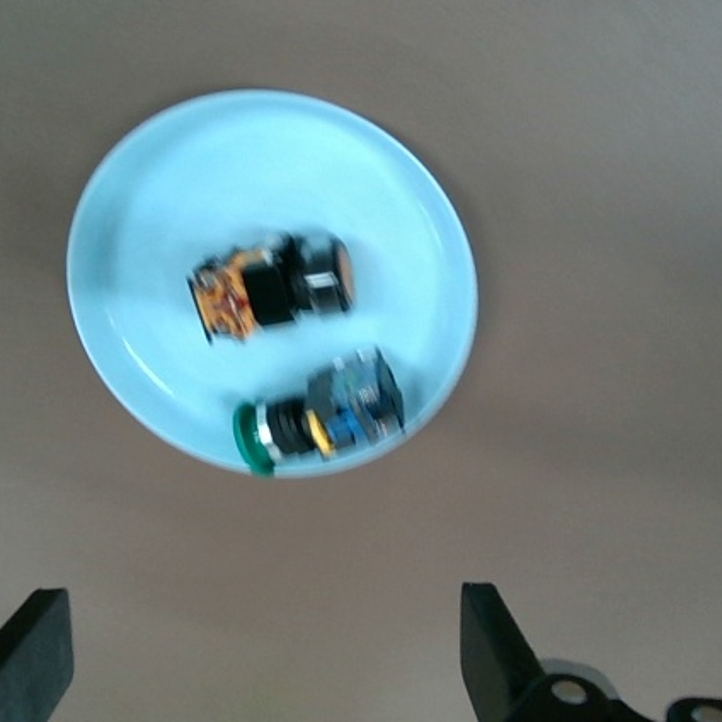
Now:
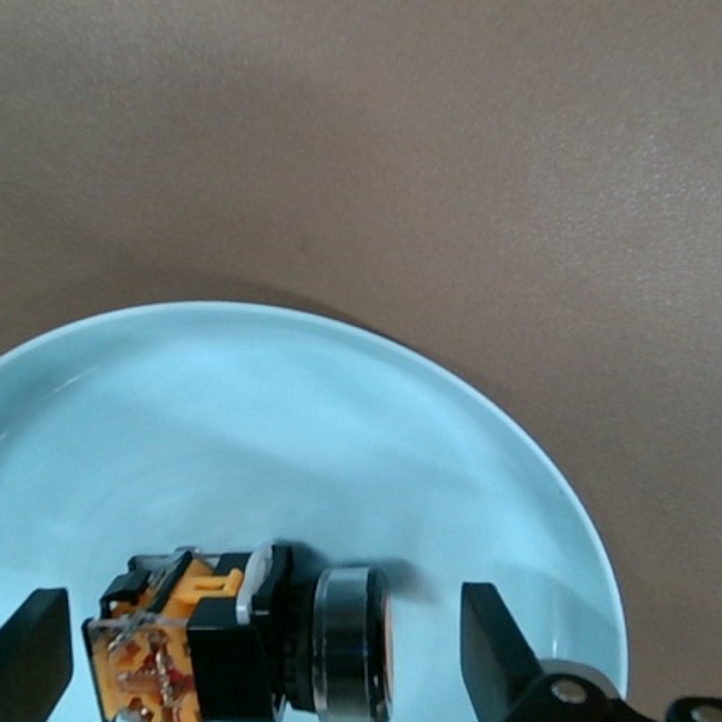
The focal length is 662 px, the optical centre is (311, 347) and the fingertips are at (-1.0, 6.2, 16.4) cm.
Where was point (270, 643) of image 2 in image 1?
[284, 277]
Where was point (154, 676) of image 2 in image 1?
[227, 302]
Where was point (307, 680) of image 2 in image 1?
[305, 294]
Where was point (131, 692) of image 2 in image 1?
[217, 313]
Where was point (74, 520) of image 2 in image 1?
[170, 242]
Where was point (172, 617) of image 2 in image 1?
[233, 269]
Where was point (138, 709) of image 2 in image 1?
[222, 322]
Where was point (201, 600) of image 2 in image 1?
[246, 261]
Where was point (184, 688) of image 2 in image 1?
[244, 305]
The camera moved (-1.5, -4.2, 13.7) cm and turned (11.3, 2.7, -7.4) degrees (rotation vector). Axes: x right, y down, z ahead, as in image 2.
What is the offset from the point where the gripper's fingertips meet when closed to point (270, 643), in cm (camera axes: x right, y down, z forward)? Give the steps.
In image 1: (284, 277)
Lens distortion: small
With the camera's turn undone = (284, 277) rotated by (-11.3, -2.7, 7.4) degrees = (254, 403)
Disparity in y = 403 - 643 = -240 px
Pixels from centre = 403 - 347 = 56 px
Depth = (focal length * move down - pixels from centre * move ahead) / disparity = (662 * (-4.2) - 56 * 13.7) / (-240) = (-2780.4 - 767.2) / (-240) = -3547.6 / (-240) = 14.8 cm
Right of the camera = (x - centre x) * depth / focal length = (270 - 311) * 14.8 / 662 = -0.9 cm
Down from the camera = (y - centre y) * depth / focal length = (643 - 347) * 14.8 / 662 = 6.6 cm
From the fingertips = (right, down, depth) - fingertips = (-0.9, 6.6, 14.8) - (-1.0, 6.2, 16.4) = (0.1, 0.4, -1.6) cm
Between the fingers? yes
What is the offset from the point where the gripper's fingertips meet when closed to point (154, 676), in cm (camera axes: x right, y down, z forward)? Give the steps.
In image 1: (227, 302)
Lens distortion: small
With the camera's turn undone = (227, 302) rotated by (-11.3, -2.7, 7.4) degrees = (193, 420)
Disparity in y = 420 - 676 = -256 px
Pixels from centre = 420 - 347 = 73 px
Depth = (focal length * move down - pixels from centre * move ahead) / disparity = (662 * (-4.2) - 73 * 13.7) / (-256) = (-2780.4 - 1000.1) / (-256) = -3780.5 / (-256) = 14.8 cm
Right of the camera = (x - centre x) * depth / focal length = (154 - 311) * 14.8 / 662 = -3.5 cm
Down from the camera = (y - centre y) * depth / focal length = (676 - 347) * 14.8 / 662 = 7.4 cm
From the fingertips = (right, down, depth) - fingertips = (-3.5, 7.4, 14.8) - (-1.0, 6.2, 16.4) = (-2.5, 1.2, -1.6) cm
Between the fingers? maybe
